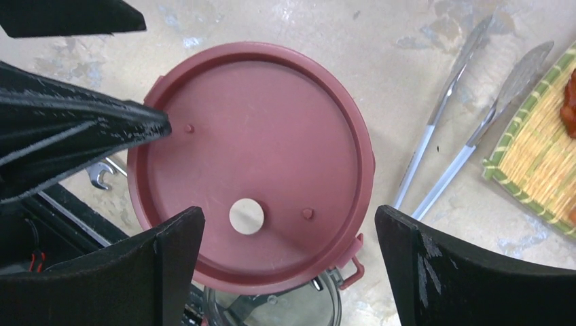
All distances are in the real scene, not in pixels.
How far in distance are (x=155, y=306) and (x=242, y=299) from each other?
26.5cm

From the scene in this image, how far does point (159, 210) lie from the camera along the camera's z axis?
19.0 cm

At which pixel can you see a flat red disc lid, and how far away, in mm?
[251, 163], 180 mm

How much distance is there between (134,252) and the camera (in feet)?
0.29

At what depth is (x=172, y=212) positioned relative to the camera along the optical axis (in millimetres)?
190

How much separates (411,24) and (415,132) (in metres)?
0.12

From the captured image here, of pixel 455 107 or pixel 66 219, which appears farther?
pixel 66 219

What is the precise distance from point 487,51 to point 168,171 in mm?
325

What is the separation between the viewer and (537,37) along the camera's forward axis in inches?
11.54

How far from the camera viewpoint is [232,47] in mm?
169

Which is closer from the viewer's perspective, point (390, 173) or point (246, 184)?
point (246, 184)

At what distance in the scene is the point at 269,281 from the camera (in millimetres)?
172

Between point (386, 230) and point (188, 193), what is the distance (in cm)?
12.1

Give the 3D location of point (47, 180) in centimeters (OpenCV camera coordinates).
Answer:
(-11.5, 0.6, 13.6)

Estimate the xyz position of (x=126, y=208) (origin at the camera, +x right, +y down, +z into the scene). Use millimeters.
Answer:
(-214, 53, 373)

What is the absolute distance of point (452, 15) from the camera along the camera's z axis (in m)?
0.30

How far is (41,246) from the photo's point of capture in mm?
381

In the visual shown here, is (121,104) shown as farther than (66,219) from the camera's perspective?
No
